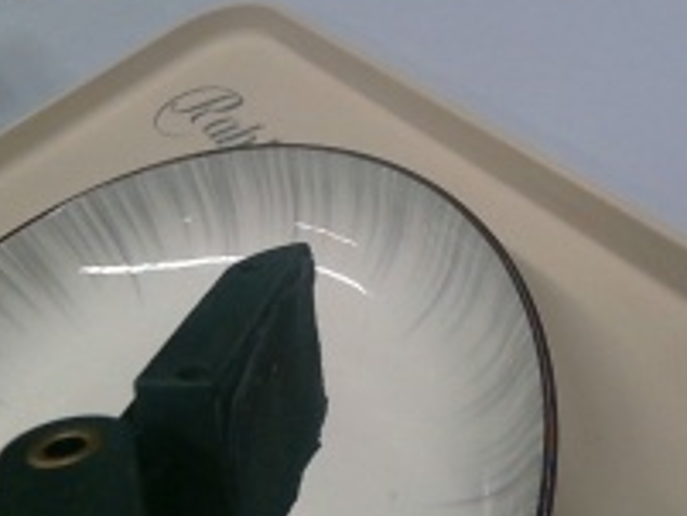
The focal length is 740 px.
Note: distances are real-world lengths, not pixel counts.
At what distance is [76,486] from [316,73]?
9.40 inches

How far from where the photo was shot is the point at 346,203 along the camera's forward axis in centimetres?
20.4

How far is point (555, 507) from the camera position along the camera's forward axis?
0.153m

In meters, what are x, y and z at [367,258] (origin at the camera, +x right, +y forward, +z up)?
(0.007, 0.204, 0.000)

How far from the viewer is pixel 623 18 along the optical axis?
0.252 metres

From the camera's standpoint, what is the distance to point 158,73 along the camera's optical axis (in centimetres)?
32.2

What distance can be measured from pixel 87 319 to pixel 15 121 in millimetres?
119

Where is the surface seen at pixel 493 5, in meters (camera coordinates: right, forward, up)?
(0.059, 0.282, 0.099)

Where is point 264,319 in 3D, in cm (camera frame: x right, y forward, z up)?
(-0.8, 8.4, -0.7)

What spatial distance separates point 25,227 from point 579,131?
164 mm

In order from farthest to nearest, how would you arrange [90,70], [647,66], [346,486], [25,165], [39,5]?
[39,5] > [90,70] > [25,165] > [647,66] > [346,486]

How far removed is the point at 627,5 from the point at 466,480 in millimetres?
185

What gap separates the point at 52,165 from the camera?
30.5cm

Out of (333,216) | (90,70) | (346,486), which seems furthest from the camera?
(90,70)

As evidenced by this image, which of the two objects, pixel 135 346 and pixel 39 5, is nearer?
pixel 135 346

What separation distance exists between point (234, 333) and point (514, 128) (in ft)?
0.578

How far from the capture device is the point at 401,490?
168mm

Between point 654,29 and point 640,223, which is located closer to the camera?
point 640,223

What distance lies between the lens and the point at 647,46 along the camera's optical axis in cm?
23.9

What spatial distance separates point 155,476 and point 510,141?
0.165 m

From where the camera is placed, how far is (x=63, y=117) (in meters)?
0.314

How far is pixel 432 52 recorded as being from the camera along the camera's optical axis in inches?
10.84
